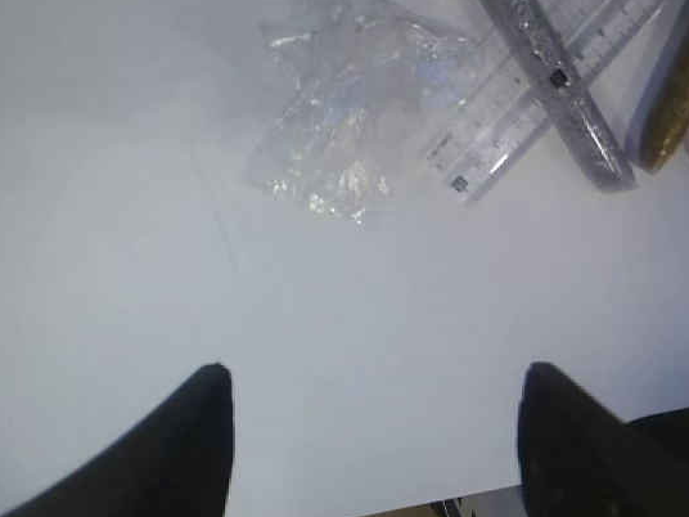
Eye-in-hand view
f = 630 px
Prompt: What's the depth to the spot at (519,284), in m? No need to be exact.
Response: Approximately 0.27 m.

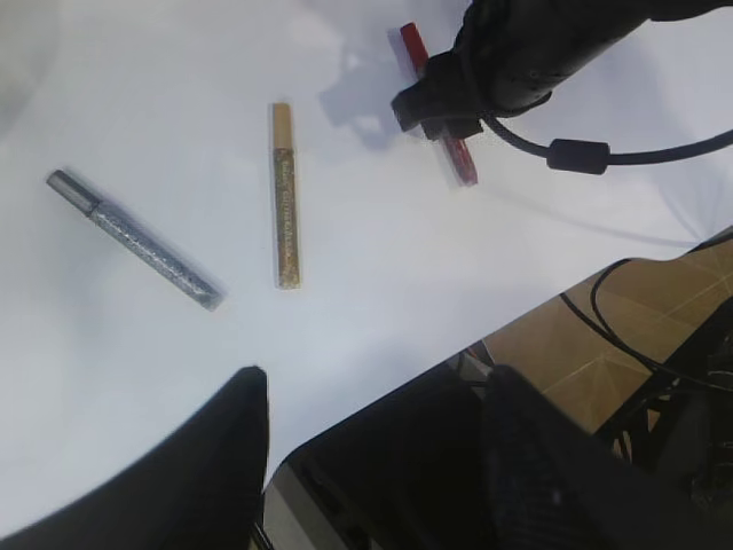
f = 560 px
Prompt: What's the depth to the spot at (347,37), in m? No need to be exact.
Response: Approximately 0.42 m.

